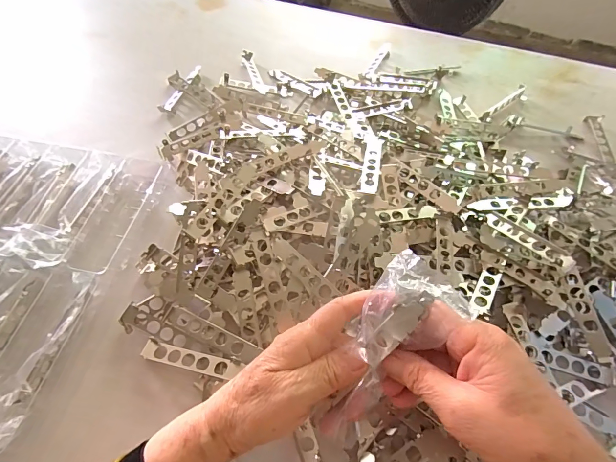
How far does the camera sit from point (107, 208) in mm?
448

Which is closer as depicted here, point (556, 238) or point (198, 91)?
point (556, 238)

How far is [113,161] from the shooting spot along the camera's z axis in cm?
46.4

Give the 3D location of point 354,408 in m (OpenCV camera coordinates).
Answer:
(0.034, 0.129, 0.258)

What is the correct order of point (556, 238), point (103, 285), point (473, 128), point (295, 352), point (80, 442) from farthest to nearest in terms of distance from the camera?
point (473, 128)
point (556, 238)
point (103, 285)
point (80, 442)
point (295, 352)

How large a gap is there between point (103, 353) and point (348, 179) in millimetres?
336

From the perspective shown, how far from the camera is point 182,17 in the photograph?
69.2 cm

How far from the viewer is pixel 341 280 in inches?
13.91

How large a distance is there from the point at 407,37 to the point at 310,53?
18.8 centimetres

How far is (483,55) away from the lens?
65.6cm

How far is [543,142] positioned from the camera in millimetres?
543

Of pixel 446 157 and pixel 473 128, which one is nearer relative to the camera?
pixel 446 157

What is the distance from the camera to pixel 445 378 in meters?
0.232

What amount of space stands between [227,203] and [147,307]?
0.140 meters

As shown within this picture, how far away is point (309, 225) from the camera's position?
39.7cm

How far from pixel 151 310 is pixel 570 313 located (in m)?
0.443

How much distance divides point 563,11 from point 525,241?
2146mm

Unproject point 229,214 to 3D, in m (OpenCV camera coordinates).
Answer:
(-0.089, -0.018, 0.400)

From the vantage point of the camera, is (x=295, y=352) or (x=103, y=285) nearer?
(x=295, y=352)

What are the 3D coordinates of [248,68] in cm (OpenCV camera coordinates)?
(-10.1, -27.4, 60.3)

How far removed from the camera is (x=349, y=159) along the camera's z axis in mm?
468

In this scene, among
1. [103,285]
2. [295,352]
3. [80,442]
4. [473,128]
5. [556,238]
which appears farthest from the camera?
[473,128]

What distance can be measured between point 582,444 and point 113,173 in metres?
0.514
